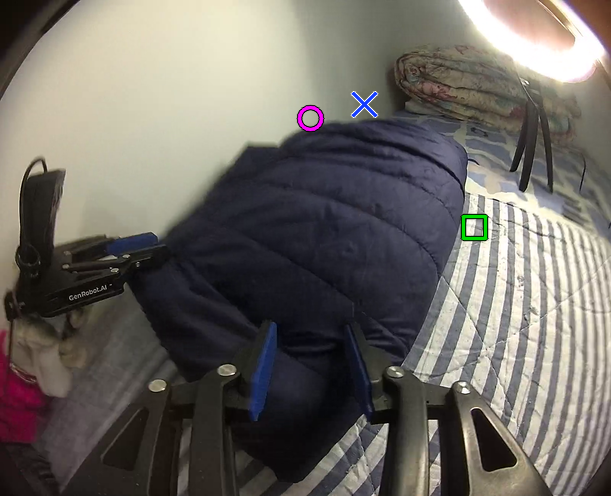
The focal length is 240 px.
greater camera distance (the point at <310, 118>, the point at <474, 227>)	the point at <310, 118>
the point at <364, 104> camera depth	63.3 cm
